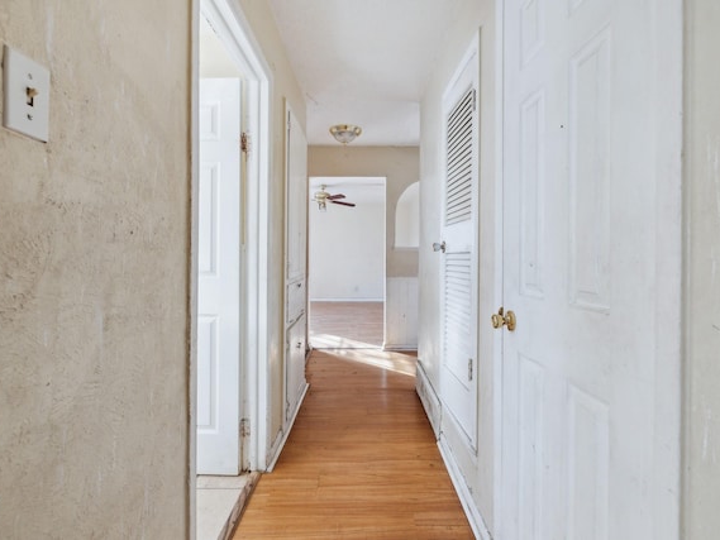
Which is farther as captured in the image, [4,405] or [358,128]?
[358,128]

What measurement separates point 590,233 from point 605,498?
1.75 feet

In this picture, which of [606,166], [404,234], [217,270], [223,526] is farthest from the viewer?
[404,234]

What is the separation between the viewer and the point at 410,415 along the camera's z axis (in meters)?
2.83

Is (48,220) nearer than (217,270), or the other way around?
(48,220)

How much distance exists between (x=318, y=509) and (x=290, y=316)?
118 cm

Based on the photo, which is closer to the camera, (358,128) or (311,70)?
(311,70)

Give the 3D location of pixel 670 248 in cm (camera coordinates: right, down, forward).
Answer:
(48, -3, 60)

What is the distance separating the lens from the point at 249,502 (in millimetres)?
1845

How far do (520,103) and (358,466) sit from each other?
193 centimetres

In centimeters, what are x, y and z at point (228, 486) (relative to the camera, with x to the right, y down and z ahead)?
(-64, 105, 191)

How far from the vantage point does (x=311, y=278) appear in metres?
10.0

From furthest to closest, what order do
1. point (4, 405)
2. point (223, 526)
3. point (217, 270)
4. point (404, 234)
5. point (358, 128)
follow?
point (404, 234) → point (358, 128) → point (217, 270) → point (223, 526) → point (4, 405)

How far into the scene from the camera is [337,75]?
289 centimetres

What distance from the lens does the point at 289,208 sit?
8.33 ft

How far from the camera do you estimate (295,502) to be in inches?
72.9

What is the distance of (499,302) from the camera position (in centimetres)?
130

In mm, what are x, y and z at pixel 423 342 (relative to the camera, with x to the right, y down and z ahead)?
(523, 595, 3233)

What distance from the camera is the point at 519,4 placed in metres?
1.16

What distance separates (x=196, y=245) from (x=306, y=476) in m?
1.49

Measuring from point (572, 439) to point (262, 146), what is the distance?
1804 mm

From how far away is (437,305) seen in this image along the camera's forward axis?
2573 millimetres

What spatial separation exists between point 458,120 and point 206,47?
1338 mm
